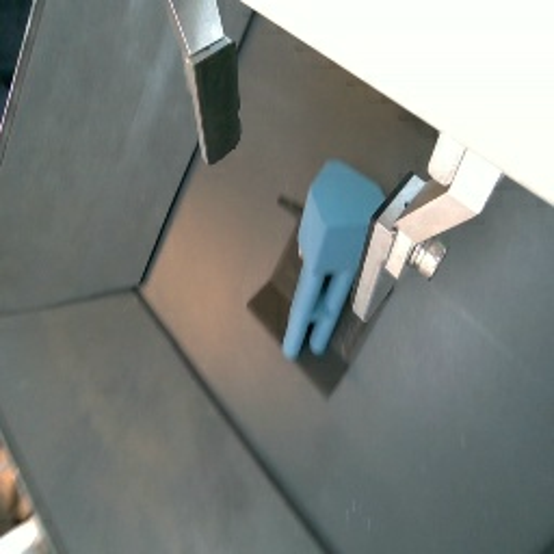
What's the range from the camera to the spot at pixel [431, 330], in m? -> approximately 0.337 metres
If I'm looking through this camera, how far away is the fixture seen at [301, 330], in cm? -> approximately 32.8 centimetres
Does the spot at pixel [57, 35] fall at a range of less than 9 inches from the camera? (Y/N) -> N
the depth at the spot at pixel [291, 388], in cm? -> approximately 40.5 centimetres
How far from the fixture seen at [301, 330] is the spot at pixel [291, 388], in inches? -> approximately 3.9 inches
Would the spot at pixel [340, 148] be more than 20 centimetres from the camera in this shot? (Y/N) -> Y
